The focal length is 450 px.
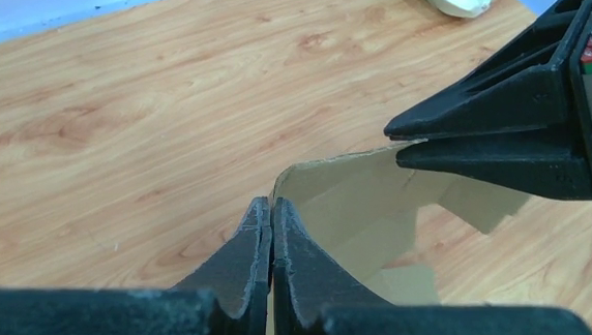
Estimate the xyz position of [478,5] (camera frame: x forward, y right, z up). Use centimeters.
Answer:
(59.8, 24.2, 21.6)

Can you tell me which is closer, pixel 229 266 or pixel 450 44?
pixel 229 266

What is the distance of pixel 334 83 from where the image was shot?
21.28 inches

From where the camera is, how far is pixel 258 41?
0.56 metres

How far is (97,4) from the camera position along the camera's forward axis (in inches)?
21.84

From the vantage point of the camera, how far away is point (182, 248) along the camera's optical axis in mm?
399

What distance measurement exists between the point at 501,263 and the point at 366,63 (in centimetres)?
27.9

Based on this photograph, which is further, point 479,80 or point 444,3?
point 444,3

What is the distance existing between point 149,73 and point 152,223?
0.19 meters

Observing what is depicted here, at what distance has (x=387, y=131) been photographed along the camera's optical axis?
21.1 centimetres

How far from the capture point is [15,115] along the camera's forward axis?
440 millimetres

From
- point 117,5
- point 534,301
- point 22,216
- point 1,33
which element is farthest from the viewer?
point 117,5

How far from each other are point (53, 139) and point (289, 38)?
0.30 metres

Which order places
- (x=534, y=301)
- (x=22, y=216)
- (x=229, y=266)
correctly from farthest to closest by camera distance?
(x=534, y=301) > (x=22, y=216) > (x=229, y=266)

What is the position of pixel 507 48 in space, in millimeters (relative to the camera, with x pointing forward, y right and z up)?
(202, 94, 53)

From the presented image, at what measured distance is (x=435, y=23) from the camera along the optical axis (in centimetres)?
63.5

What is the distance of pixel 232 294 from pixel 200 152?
1.292ft

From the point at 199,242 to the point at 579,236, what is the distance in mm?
392

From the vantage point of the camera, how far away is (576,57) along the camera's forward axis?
152 mm

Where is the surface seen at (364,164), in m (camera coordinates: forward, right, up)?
(0.201, 0.030, 0.001)

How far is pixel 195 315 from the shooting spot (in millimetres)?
33

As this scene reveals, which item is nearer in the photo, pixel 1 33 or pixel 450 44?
pixel 1 33

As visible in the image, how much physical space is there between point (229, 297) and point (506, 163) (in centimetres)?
14.8
